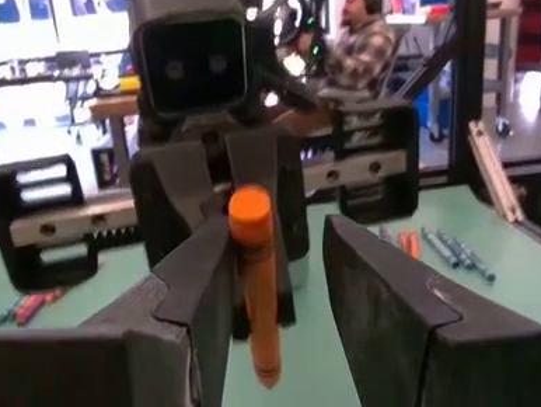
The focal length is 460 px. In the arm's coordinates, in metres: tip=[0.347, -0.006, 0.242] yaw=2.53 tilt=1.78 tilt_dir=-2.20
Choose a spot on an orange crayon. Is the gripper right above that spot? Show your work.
Orange crayon: at (250, 202)
Where the gripper would land: (281, 277)
Gap right in the picture ~ -0.006 m
Gap up in the picture ~ -0.013 m, ignoring height (the point only appears above the landing spot because of the viewpoint)
Picture right, in the arm's axes = (cos(yaw), sin(yaw)) = (cos(2.53), sin(2.53)) = (-0.819, 0.574)
Picture up, in the arm's axes = (-sin(yaw), cos(yaw)) = (-0.574, -0.819)
Move = gap right * picture right + gap up * picture up = -0.006 * (-0.819, 0.574) + (-0.013) * (-0.574, -0.819) = (0.012, 0.007) m
Goal = tip + move = (0.347, -0.006) + (0.012, 0.007) = (0.359, 0.001) m
Distance to move = sqrt(0.012**2 + 0.007**2) = 0.014 m
Lined up (within 0.02 m)? 0.014 < 0.02, so yes
